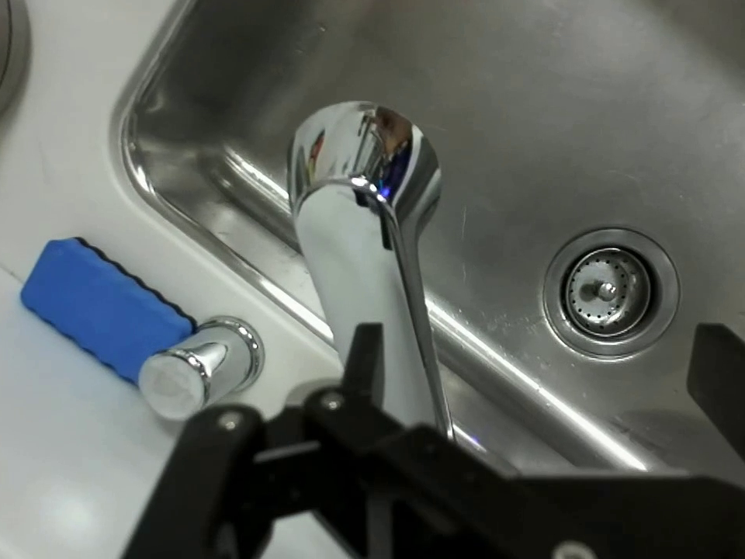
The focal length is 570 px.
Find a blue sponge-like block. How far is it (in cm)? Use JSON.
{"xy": [80, 292], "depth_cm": 38.2}
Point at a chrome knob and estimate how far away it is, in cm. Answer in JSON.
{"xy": [208, 367], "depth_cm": 33.9}
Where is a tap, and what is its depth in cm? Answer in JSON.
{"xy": [363, 173], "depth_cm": 19.1}
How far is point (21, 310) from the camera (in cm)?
38.5
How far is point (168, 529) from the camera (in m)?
0.082
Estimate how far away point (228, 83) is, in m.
0.481
